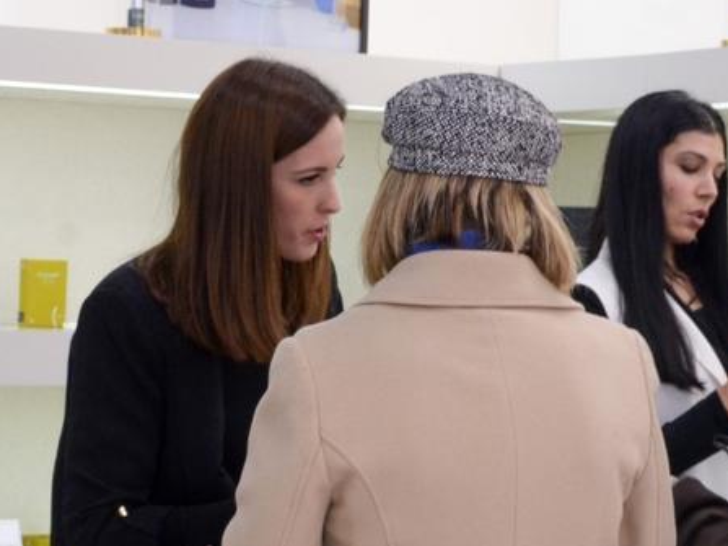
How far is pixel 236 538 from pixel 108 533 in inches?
22.1

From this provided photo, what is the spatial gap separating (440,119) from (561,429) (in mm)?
366

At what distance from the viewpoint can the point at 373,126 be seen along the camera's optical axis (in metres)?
5.32

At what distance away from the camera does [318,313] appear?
114 inches

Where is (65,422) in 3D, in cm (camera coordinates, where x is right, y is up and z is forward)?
(-40, -20, 273)

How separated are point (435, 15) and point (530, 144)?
350 centimetres

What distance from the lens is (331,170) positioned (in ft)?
9.29

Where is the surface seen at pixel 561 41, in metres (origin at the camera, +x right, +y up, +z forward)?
(0.59, 0.69, 5.95)

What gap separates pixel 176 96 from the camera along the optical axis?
473 centimetres

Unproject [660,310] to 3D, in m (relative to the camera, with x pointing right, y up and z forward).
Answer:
(0.49, -0.06, 3.28)

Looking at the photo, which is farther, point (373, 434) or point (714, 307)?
point (714, 307)

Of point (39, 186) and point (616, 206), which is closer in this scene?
point (616, 206)

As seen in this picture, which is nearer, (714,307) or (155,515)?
(155,515)

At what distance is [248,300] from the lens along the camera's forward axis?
2729 mm

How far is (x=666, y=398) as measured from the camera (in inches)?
128

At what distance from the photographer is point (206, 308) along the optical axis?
2725mm

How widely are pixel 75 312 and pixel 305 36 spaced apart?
0.90 meters

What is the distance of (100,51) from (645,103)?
1616 millimetres

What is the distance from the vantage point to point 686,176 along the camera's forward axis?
336 cm

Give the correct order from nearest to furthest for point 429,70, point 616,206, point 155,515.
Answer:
point 155,515, point 616,206, point 429,70

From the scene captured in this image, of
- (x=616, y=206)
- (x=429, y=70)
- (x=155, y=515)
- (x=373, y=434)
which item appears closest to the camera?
(x=373, y=434)

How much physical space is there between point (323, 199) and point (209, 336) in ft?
0.85

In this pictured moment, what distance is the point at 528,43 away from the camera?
5.89 meters
